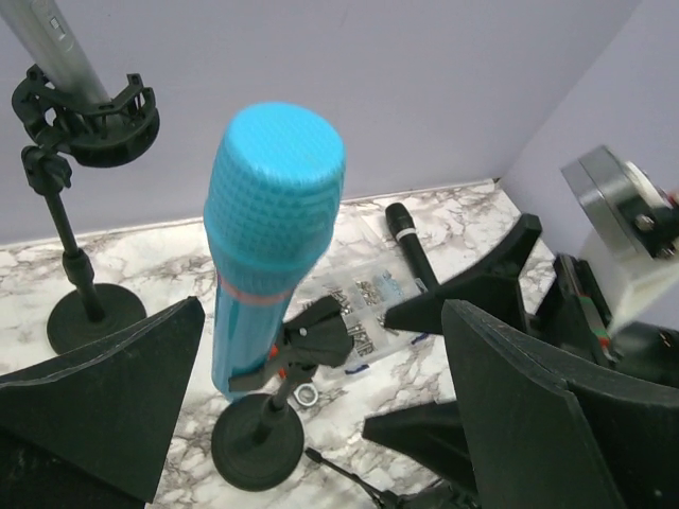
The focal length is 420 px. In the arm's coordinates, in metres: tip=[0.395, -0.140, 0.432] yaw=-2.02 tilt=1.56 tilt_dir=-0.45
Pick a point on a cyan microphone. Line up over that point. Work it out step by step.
Cyan microphone: at (277, 182)
Going straight down, the gripper lands at: (232, 504)
Gap right in the image ≈ -0.025 m (measured in the arm's xy plane; from this camera angle, the point appears right of the landing spot)
Gap up in the image ≈ 0.007 m
Image right, in the arm's axes = (cos(yaw), sin(yaw)) = (cos(-2.02), sin(-2.02)) = (-0.434, -0.901)
Image up, in the arm's axes = (-sin(yaw), cos(yaw)) = (0.901, -0.434)
Move = gap right * image right + gap up * image up = -0.025 * (-0.434, -0.901) + 0.007 * (0.901, -0.434) = (0.017, 0.019) m
Goal = tip + move = (0.395, -0.140) + (0.017, 0.019) = (0.412, -0.121) m
Distance to move = sqrt(0.017^2 + 0.019^2) = 0.025 m
Lined up to begin with (within 0.02 m)? 0.025 >= 0.02, so no
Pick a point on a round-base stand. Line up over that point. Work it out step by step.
Round-base stand: at (250, 463)
Going straight down, the gripper lands at: (232, 504)
Gap right in the image ≈ 0.013 m
Gap up in the image ≈ 0.038 m
Image right, in the arm's axes = (cos(yaw), sin(yaw)) = (cos(-2.02), sin(-2.02)) = (-0.434, -0.901)
Image up, in the arm's axes = (-sin(yaw), cos(yaw)) = (0.901, -0.434)
Move = gap right * image right + gap up * image up = 0.013 * (-0.434, -0.901) + 0.038 * (0.901, -0.434) = (0.029, -0.028) m
Goal = tip + move = (0.395, -0.140) + (0.029, -0.028) = (0.424, -0.168) m
Distance to move = sqrt(0.029^2 + (-0.028)^2) = 0.040 m
Lined up to begin with (within 0.02 m)? 0.040 >= 0.02, so no
